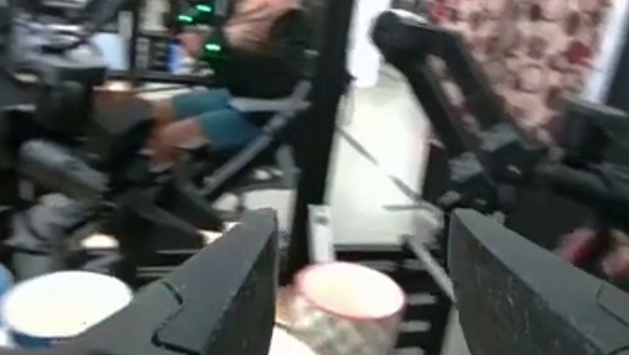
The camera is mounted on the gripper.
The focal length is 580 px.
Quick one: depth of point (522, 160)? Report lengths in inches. 30.0 in
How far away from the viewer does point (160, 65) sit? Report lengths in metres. 2.472 m
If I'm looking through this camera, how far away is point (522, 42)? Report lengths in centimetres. 272.4 cm
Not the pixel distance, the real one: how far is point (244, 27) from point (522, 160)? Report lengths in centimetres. 143.5 cm
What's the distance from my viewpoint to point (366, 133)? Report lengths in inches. 178.0 in
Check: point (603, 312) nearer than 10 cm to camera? Yep
